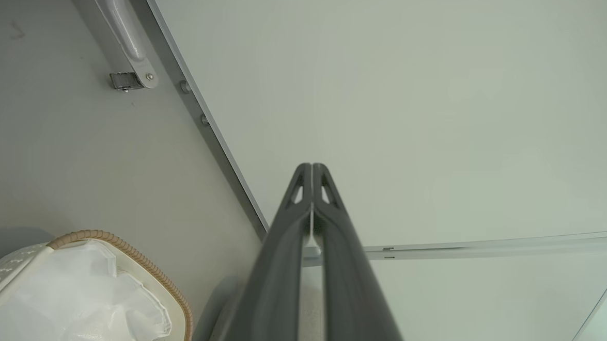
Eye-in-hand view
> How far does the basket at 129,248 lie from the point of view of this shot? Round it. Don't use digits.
fourteen inches
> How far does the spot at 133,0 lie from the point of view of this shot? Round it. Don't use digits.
twenty-two inches
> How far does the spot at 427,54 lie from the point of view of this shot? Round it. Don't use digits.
nineteen inches
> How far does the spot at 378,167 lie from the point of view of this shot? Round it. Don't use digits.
twenty-six inches
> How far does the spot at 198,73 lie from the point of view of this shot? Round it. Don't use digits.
twenty-four inches
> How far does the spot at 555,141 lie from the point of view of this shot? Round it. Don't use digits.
twenty-one inches
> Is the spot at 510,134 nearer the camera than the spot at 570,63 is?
no
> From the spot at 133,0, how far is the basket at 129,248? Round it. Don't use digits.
twenty-two inches
